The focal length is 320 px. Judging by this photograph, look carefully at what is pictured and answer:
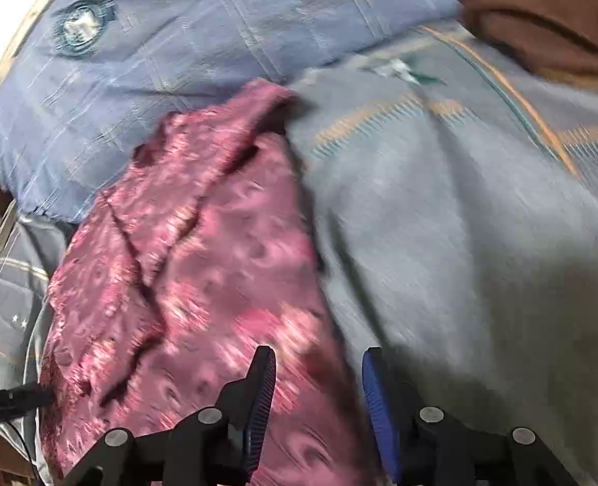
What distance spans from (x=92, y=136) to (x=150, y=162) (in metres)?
0.172

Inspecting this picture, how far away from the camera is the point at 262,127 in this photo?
0.794 feet

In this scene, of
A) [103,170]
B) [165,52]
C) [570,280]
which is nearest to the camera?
[570,280]

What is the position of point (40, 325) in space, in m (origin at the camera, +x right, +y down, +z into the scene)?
(-0.437, 0.125, 0.392)

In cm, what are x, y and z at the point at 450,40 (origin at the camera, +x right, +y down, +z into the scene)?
(14.2, -20.0, 23.9)

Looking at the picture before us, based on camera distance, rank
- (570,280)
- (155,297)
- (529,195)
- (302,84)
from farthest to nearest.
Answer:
(302,84) → (155,297) → (529,195) → (570,280)

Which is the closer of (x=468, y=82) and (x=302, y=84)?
(x=468, y=82)

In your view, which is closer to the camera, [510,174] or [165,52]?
[510,174]

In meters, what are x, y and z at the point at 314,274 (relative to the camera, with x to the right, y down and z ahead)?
(0.007, 0.014, 0.146)

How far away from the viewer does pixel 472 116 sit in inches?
6.40

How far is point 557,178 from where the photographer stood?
10.9 centimetres

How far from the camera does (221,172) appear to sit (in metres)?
0.238

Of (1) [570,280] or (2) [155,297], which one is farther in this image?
(2) [155,297]

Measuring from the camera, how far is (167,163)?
41.7cm

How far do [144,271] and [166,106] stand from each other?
31.6cm

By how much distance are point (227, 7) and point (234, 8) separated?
0.010 m

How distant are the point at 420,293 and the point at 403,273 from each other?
1.2 cm

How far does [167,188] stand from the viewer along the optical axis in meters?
0.319

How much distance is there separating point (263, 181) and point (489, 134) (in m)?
0.143

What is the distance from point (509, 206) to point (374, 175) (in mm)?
78

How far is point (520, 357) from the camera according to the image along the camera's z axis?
0.085 meters

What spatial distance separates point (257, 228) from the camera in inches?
7.34

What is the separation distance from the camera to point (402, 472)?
0.190 ft
